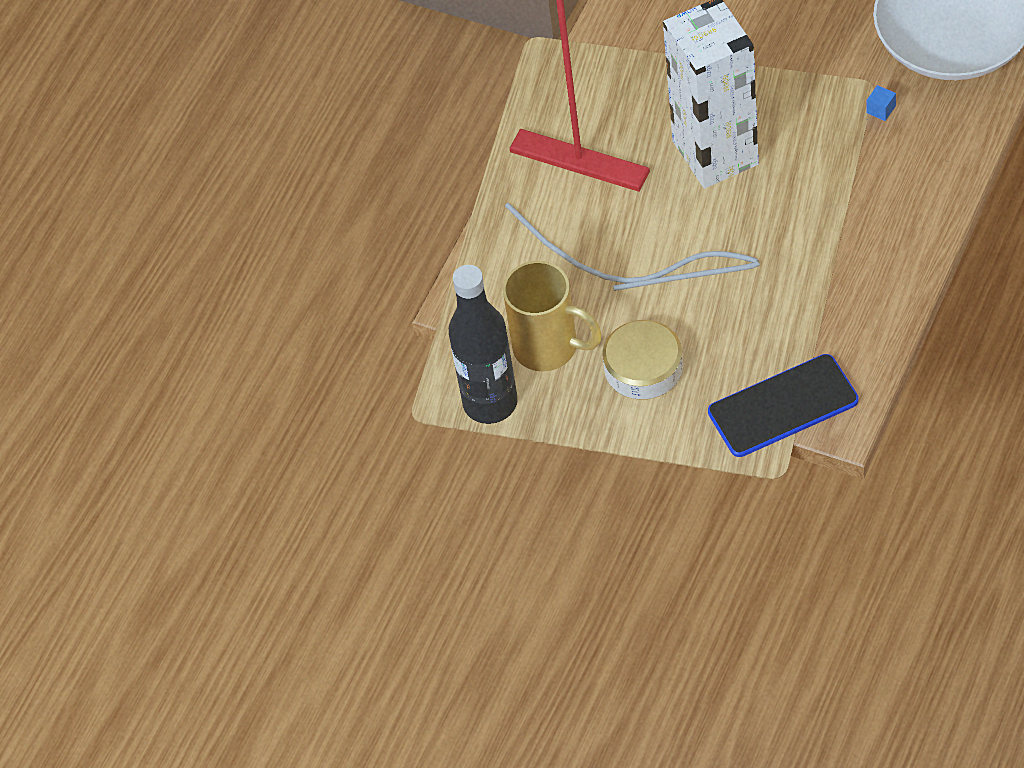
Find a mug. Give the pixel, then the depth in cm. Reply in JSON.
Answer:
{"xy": [544, 316], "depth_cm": 320.4}

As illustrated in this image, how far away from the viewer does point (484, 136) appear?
4.338m

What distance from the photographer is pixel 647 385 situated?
3.231m

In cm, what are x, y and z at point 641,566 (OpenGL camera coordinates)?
(16.7, -23.6, -392.9)

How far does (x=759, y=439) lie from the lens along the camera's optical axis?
320.8 cm

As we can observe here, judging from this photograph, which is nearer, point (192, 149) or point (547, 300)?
point (547, 300)

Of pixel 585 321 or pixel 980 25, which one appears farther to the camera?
pixel 980 25

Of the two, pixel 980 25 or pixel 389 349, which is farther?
pixel 389 349

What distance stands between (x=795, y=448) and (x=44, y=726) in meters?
1.174

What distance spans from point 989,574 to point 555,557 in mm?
557

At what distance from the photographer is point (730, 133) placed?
3345 mm

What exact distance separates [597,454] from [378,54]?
30.32 inches

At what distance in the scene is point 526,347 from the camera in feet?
10.689

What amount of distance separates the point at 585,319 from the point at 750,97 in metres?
0.318

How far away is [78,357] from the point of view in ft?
13.755

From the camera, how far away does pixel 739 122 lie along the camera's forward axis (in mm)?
3337

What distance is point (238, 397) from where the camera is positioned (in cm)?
413.1

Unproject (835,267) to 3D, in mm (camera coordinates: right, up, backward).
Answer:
(354, 128, -3332)
